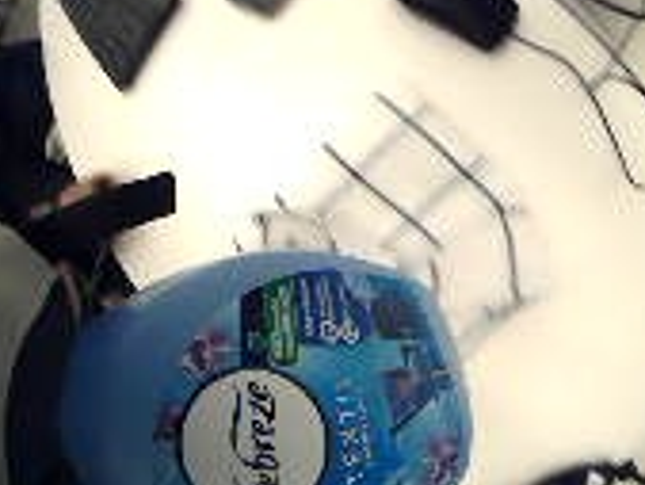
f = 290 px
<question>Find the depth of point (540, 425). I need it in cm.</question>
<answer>22.6 centimeters</answer>
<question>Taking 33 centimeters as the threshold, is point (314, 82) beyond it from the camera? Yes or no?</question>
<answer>No</answer>
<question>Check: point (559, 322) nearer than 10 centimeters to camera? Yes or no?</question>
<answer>No</answer>
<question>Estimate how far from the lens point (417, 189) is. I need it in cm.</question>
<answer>20.6 centimeters</answer>
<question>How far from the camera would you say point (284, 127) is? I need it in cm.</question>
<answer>23.2 centimeters</answer>
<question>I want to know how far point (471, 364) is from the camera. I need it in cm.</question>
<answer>23.7 centimeters</answer>
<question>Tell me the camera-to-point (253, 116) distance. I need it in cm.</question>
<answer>23.9 centimeters</answer>
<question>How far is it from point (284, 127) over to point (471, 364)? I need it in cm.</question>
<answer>26.9 centimeters</answer>
